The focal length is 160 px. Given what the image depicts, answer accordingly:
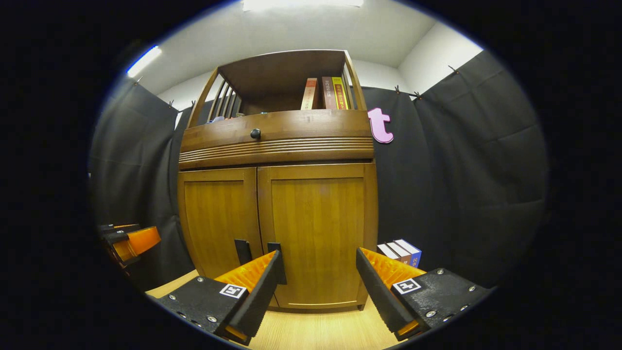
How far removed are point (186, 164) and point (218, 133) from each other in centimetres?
14.2

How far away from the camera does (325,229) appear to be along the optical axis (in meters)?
0.335

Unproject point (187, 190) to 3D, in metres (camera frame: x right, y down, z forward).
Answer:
(-0.362, 0.037, 0.339)

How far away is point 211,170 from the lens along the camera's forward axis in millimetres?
341

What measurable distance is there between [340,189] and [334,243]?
144mm

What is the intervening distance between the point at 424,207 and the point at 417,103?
960mm

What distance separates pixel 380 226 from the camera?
86.2 centimetres

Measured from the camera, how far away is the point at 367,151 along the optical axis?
347 mm

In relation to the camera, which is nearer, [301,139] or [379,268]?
[379,268]

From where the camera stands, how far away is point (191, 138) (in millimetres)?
355

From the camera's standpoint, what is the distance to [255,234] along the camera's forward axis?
34.6 cm

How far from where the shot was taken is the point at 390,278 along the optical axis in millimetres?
79

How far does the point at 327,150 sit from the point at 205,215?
0.377 m

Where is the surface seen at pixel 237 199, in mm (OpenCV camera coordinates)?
(-186, 57, 348)

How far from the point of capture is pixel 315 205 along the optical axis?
0.340 metres

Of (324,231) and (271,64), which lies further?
(271,64)

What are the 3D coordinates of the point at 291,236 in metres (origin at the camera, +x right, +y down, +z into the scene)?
(-0.050, 0.150, 0.337)

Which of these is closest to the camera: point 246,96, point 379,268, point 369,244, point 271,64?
point 379,268

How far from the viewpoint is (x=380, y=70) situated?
1123 mm

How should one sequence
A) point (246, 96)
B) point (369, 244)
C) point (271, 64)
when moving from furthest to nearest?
point (246, 96) > point (271, 64) > point (369, 244)

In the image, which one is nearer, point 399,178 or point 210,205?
point 210,205

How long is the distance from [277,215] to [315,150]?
189 mm

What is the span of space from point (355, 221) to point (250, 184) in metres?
0.261
